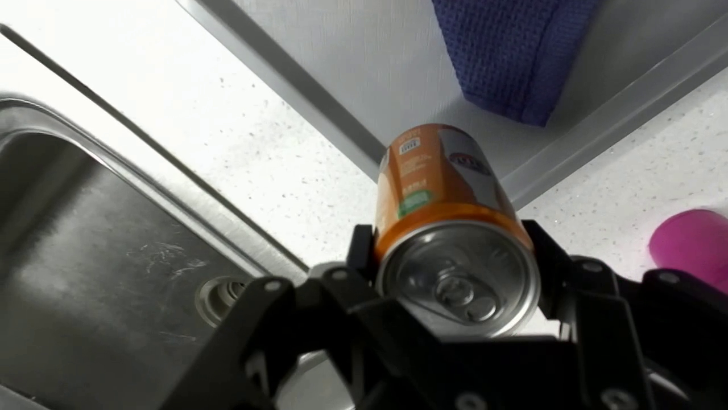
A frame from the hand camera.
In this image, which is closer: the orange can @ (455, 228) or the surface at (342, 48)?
orange can @ (455, 228)
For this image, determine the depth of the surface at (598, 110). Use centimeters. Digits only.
27.9
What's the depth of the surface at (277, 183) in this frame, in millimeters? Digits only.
323
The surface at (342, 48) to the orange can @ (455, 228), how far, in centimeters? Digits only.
17.6
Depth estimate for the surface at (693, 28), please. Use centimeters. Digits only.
25.1
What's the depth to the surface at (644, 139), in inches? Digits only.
11.4
